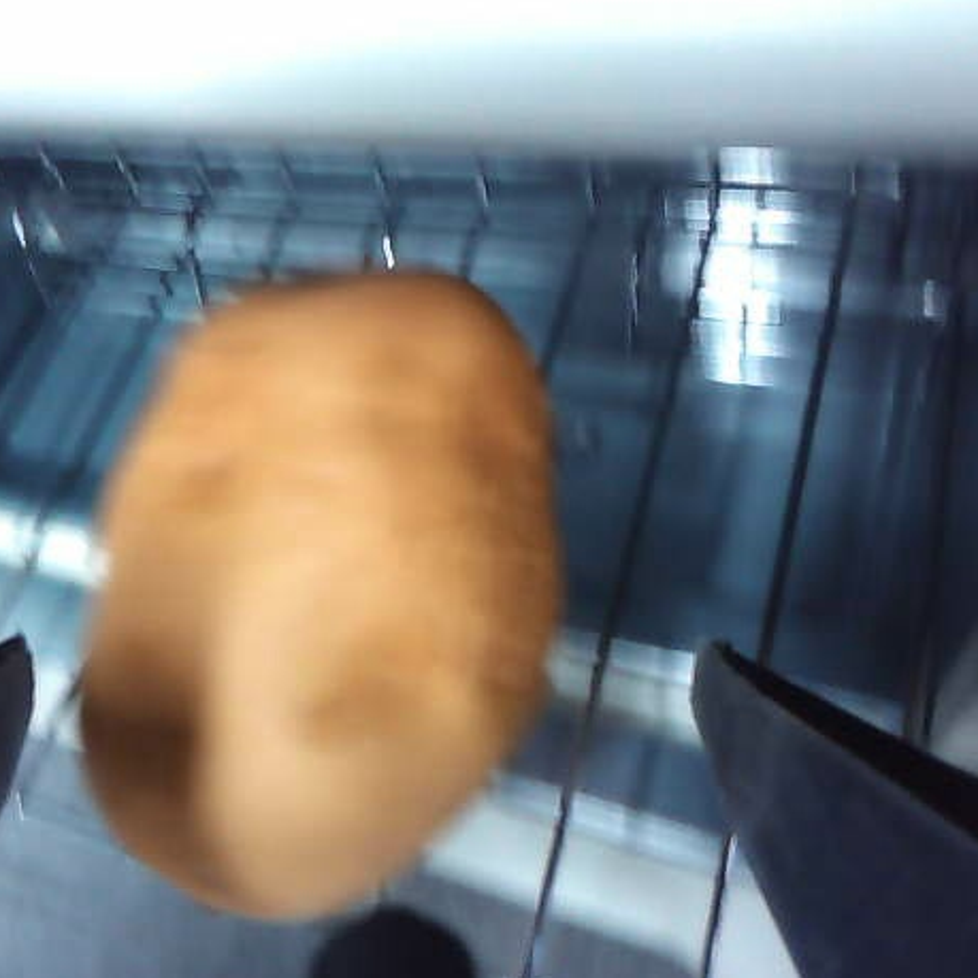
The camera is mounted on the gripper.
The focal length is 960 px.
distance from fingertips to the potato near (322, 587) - 38mm
